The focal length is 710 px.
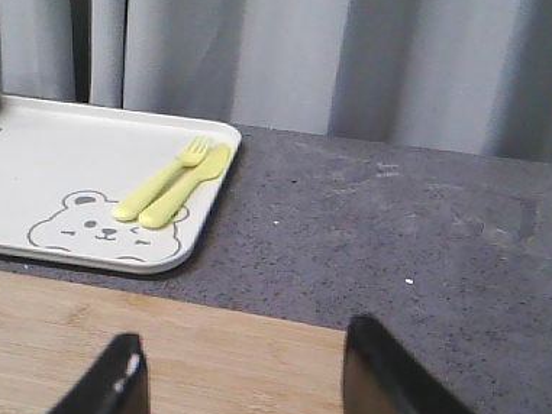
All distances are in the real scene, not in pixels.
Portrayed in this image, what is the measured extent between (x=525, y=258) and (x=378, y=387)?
19.90 inches

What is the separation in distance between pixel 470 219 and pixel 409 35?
0.732ft

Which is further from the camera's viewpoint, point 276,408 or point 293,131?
point 293,131

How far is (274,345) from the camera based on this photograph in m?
0.42

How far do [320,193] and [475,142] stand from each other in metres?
0.21

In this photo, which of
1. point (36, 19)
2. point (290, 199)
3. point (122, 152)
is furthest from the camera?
point (36, 19)

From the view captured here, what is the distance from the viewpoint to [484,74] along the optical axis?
72.4 cm

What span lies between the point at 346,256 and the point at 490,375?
142 mm

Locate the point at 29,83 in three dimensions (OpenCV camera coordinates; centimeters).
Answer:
(-27.3, -13.7, 77.6)

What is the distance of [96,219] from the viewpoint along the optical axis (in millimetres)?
553

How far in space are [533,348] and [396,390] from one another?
41.2cm

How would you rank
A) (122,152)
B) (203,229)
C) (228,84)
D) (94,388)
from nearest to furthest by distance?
1. (94,388)
2. (203,229)
3. (122,152)
4. (228,84)

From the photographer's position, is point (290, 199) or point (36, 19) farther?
point (36, 19)

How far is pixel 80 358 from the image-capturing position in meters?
0.40

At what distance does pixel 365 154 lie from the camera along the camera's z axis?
714mm

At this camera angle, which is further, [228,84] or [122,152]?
[228,84]

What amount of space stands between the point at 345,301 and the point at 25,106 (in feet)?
1.40

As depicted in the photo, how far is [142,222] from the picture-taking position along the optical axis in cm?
54.8

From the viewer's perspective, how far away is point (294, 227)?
1.889 feet

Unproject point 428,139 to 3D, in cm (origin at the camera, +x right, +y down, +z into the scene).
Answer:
(16.2, -7.2, 77.3)

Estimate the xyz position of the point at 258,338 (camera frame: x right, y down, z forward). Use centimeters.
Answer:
(-1.0, 7.8, 42.7)

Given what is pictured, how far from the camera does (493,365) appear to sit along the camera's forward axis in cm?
45.1

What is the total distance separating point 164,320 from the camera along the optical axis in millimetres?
433
